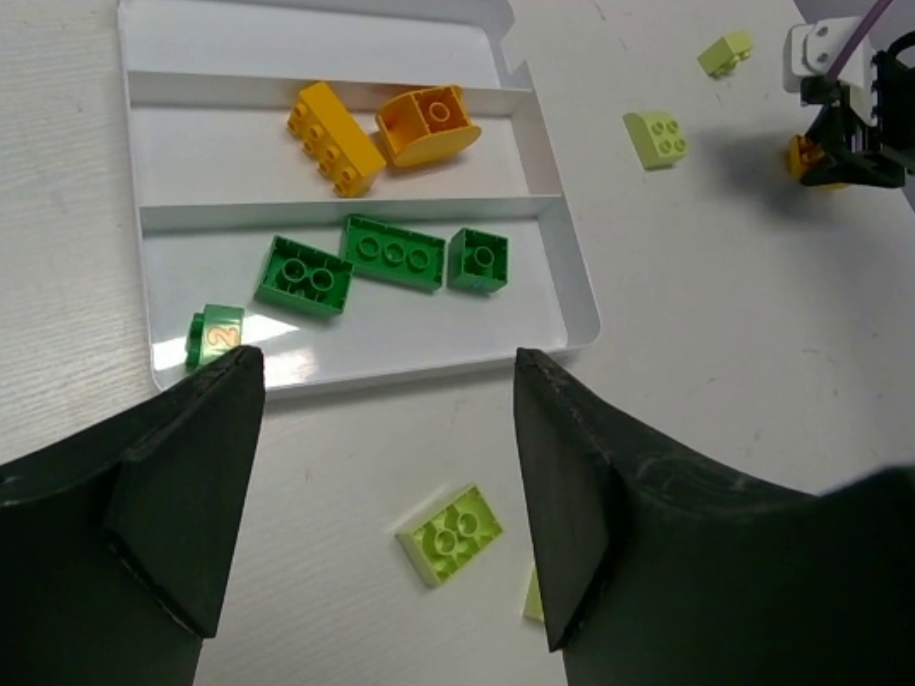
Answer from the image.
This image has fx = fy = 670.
Input: The pale yellow-green lego at [655, 134] from the tray at [223, 36], distance? (Unit: centimeters) A rough figure will do. Answer in JSON.
Output: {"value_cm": 33}
Input: Is it the pale yellow-green lego at [655, 134] or the tray that's closer to the camera? Answer in JSON.
Output: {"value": "tray"}
Input: For a two-finger grasp, how wide is the pale yellow-green lego at [655, 134]? (Unit: centimeters) A rough figure will do. Answer in JSON.
Output: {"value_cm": 4}
